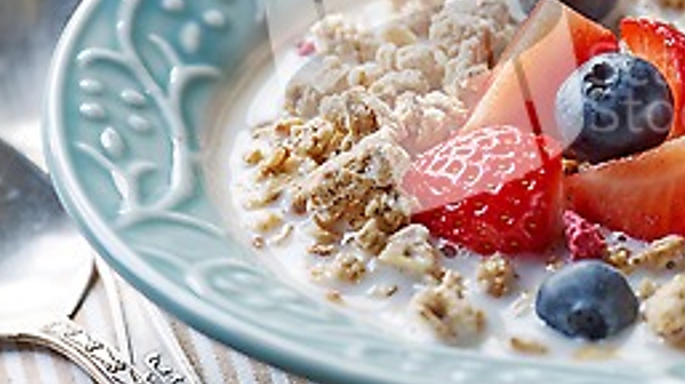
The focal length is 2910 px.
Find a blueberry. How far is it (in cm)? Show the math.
Position in the image: (614, 108)
Endpoints: (558, 134), (667, 84)
Apparent span = sqrt((667 - 558)^2 + (134 - 84)^2) = 120 px
True span: about 2.1 cm
Depth = focal length * true span / apparent span = 2910 * 2.1 / 120 = 50.9 cm
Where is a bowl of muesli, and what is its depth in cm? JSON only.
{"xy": [614, 132], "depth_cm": 50.3}
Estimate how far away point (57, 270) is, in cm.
53.3
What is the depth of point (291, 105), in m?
0.54
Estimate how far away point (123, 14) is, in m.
0.54
